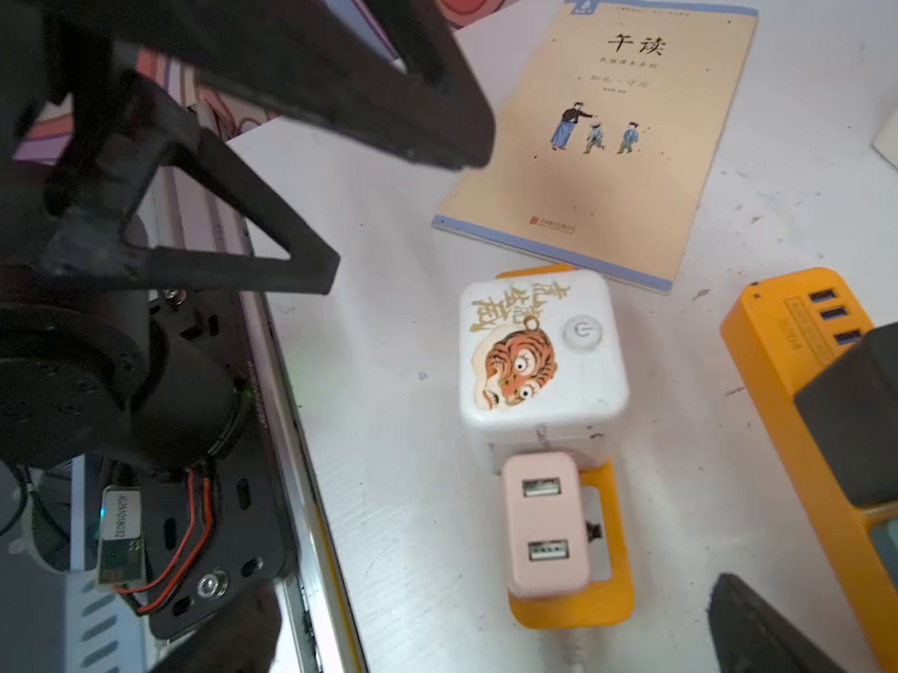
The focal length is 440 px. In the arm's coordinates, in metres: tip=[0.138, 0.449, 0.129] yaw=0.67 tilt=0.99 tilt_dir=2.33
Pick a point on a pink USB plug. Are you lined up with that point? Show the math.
Pink USB plug: pixel (546, 526)
Where the gripper would land if lowered vertically: (525, 610)
Offset right in the picture ≈ 0.010 m
Offset up in the picture ≈ 0.021 m
Picture right, in the arm's axes = (cos(yaw), sin(yaw)) = (cos(0.67), sin(0.67)) = (0.784, 0.621)
Picture up, in the arm's axes = (-sin(yaw), cos(yaw)) = (-0.621, 0.784)
Move = offset right × picture right + offset up × picture up = 0.010 × (0.784, 0.621) + 0.021 × (-0.621, 0.784) = (-0.005, 0.023) m
Goal = tip + move = (0.138, 0.449) + (-0.005, 0.023) = (0.133, 0.472) m
Length of the move = √((-0.005)² + 0.023²) = 0.024 m
Lined up (within 0.02 m)? 0.024 ≥ 0.02, so no
